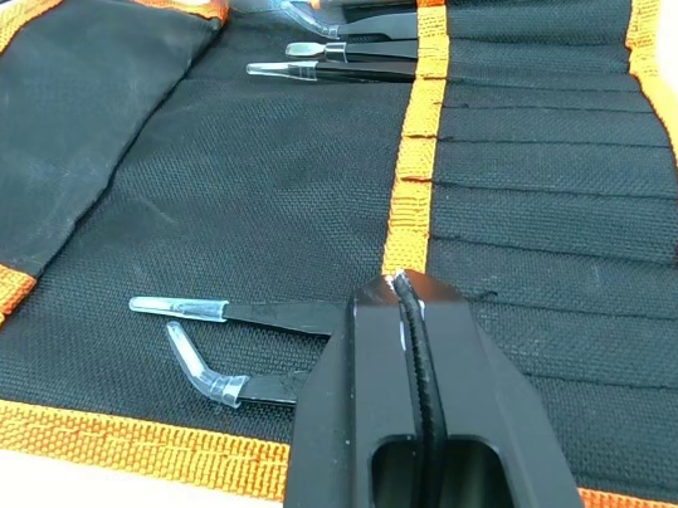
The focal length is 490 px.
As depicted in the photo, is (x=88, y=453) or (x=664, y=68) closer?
(x=88, y=453)

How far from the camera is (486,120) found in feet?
0.459

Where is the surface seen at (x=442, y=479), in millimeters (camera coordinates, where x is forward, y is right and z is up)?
(60, 13, -28)

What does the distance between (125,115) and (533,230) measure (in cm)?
12.8

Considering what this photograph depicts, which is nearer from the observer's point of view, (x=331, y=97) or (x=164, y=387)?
(x=164, y=387)

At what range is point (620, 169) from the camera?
0.397ft

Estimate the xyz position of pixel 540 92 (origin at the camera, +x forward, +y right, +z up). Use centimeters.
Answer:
(14.8, 6.1, 4.9)

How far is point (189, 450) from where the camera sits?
93mm

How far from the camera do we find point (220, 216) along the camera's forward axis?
0.129 m

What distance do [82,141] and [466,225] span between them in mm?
115

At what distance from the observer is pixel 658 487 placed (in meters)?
0.082

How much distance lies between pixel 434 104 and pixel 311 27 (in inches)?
2.78

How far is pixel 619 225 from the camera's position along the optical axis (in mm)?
112

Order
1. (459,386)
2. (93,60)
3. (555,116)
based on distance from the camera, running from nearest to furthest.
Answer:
(459,386) → (555,116) → (93,60)

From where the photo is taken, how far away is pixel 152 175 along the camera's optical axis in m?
0.143

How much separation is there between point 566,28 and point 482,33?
2.8 cm

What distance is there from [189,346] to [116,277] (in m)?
0.028

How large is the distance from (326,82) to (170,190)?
66 mm

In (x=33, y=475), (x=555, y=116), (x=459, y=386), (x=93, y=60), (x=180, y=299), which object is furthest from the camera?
(x=93, y=60)

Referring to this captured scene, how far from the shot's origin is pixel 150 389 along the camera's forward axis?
0.102 metres

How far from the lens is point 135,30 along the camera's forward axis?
0.178 meters

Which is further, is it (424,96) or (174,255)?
(424,96)

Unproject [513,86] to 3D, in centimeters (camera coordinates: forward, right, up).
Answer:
(15.2, 5.4, 5.2)
